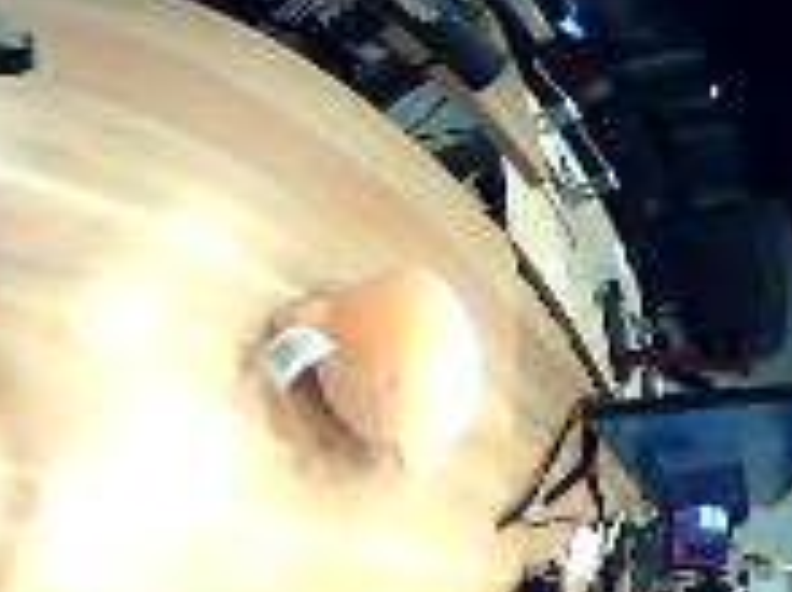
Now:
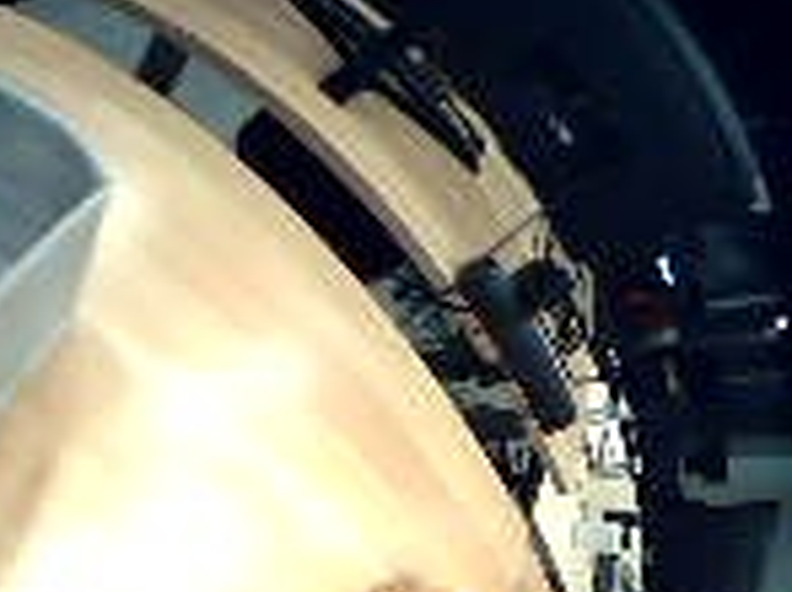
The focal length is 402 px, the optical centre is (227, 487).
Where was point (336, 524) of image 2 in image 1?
[148, 219]
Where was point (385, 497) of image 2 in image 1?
[236, 172]
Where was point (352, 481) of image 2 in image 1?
[159, 155]
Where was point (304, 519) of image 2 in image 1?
[75, 222]
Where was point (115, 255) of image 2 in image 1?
out of view
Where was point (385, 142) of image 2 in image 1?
out of view
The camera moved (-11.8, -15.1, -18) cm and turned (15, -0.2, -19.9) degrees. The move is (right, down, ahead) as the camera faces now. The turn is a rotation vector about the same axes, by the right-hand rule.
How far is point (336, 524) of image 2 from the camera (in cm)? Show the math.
Same point in image 1: (148, 219)
Lens distortion: too large to triangulate
Depth ≈ 43.1 cm
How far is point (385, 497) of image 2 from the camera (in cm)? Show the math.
Same point in image 1: (236, 172)
Lens distortion: too large to triangulate
Depth ≈ 46.3 cm
